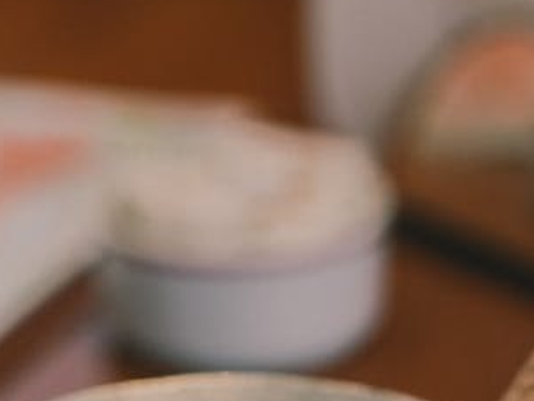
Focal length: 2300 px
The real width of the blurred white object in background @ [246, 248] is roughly 74 mm.
